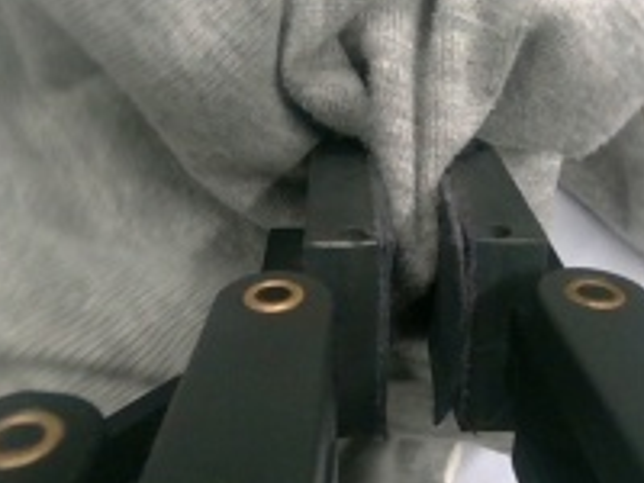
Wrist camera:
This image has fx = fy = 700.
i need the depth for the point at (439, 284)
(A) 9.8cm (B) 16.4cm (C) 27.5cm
A

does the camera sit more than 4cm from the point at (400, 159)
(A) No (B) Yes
B

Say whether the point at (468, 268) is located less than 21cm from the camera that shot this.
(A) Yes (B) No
A

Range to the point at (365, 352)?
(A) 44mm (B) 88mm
B

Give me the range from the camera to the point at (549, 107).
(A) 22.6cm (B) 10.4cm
B

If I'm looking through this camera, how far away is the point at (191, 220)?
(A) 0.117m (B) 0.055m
A

